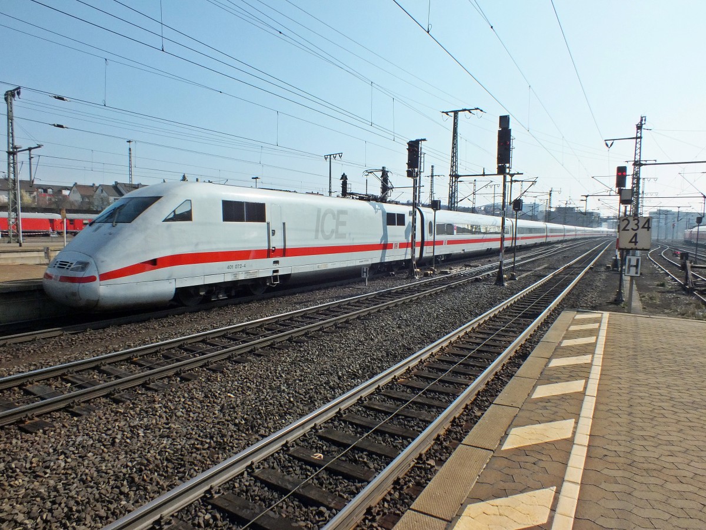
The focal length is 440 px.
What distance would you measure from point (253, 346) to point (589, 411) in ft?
17.0

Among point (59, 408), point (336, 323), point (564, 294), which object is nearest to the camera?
point (59, 408)

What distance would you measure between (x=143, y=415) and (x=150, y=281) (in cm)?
492

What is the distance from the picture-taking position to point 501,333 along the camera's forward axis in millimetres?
9250

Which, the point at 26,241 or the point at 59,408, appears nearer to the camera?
the point at 59,408

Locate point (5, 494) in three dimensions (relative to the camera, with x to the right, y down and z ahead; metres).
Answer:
(-2.78, 1.84, 3.54)

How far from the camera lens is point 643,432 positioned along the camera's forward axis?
4.55 metres

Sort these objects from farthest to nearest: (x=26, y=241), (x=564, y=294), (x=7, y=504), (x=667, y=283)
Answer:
(x=26, y=241)
(x=667, y=283)
(x=564, y=294)
(x=7, y=504)

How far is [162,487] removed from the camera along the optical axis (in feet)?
12.1

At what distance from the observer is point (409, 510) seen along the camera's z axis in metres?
3.37

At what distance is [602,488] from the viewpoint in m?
3.55

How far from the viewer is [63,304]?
9.36 metres

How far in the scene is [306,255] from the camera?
13.8 m

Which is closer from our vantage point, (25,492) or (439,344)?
(25,492)

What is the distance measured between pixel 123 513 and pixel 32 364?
4.58 metres

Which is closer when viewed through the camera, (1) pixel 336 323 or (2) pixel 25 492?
(2) pixel 25 492

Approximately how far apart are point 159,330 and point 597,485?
7.95 meters

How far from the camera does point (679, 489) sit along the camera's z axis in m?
3.56

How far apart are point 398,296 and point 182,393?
27.4 feet

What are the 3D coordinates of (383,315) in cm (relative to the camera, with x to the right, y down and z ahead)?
(74, 122, 1059)

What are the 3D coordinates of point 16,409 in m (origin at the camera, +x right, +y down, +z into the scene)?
(-3.71, 1.59, 4.89)

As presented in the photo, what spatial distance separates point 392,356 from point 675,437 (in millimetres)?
3997

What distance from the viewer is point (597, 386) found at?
5910mm
